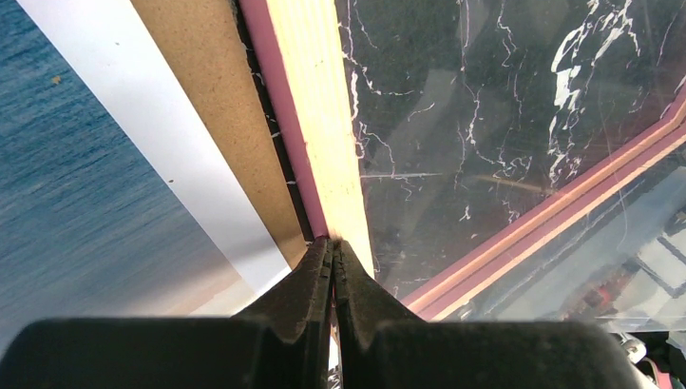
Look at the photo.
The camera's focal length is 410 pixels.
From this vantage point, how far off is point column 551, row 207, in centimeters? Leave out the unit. 31.2
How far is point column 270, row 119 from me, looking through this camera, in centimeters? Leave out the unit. 10.8
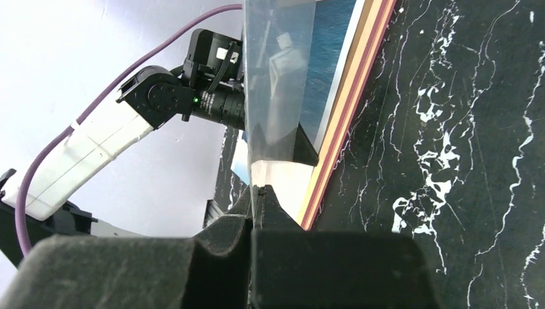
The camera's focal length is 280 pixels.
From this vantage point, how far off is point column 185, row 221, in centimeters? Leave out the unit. 82.9
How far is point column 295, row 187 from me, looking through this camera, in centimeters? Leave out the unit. 49.9
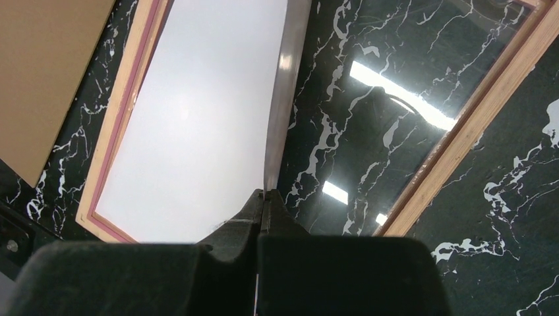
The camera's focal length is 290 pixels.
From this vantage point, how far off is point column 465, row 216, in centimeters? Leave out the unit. 26.3
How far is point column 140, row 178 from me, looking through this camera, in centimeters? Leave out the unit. 35.1
